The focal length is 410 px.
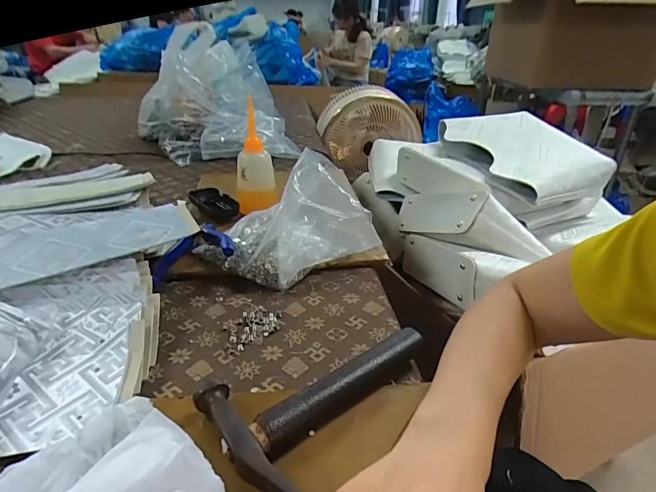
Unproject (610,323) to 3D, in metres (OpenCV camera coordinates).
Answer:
(0.214, 0.059, 0.314)

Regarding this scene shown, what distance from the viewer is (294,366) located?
417 mm

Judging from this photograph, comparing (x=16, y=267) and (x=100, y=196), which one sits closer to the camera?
(x=16, y=267)

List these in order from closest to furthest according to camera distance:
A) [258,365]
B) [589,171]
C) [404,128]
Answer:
[258,365], [589,171], [404,128]

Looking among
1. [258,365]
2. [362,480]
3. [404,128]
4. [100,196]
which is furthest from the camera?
[404,128]

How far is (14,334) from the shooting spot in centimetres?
37.8

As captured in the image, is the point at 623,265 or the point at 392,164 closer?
the point at 623,265

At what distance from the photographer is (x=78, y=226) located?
522 millimetres

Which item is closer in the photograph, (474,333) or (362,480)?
(362,480)

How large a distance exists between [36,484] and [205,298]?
0.257 m

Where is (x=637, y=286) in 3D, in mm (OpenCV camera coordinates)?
(216, 28, 288)

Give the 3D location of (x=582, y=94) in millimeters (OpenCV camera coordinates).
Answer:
(1462, -871, 2377)

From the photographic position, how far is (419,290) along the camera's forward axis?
847mm

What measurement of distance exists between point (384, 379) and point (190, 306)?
0.250m

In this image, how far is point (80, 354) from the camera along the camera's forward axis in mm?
394

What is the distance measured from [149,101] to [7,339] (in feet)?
2.855

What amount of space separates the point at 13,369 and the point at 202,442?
0.186 meters

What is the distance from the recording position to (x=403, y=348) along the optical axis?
1.317ft

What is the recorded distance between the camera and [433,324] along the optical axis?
860 millimetres

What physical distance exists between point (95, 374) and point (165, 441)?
15.6 centimetres

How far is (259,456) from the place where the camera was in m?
0.293

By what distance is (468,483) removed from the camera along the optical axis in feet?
0.687

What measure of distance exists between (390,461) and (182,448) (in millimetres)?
129
